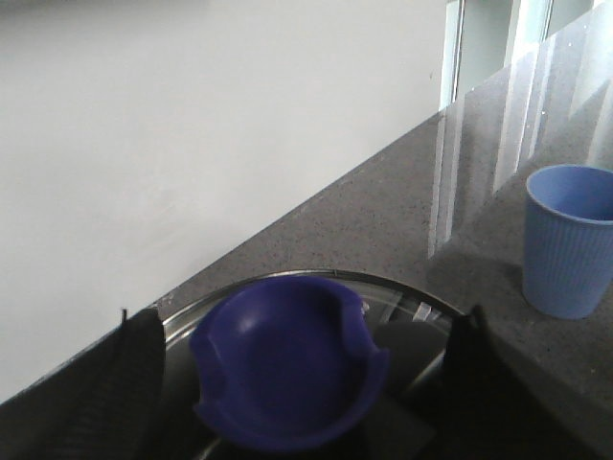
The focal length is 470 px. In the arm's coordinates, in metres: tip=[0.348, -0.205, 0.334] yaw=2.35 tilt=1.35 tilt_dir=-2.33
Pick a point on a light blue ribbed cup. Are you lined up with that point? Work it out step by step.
Light blue ribbed cup: pixel (569, 201)
Going straight down, the gripper lands at: (314, 416)
Error right in the image ≈ 0.199 m
Error up in the image ≈ 0.242 m
Image right, in the arm's axes = (cos(yaw), sin(yaw)) = (cos(2.35), sin(2.35)) = (-0.703, 0.711)
Image up, in the arm's axes = (-sin(yaw), cos(yaw)) = (-0.711, -0.703)
Move = error right × image right + error up × image up = 0.199 × (-0.703, 0.711) + 0.242 × (-0.711, -0.703) = (-0.312, -0.029) m
Target = tip + move = (0.348, -0.205) + (-0.312, -0.029) = (0.036, -0.234) m
Length of the move = √((-0.312)² + (-0.029)²) = 0.313 m
Lined up (within 0.02 m)? 0.313 ≥ 0.02, so no
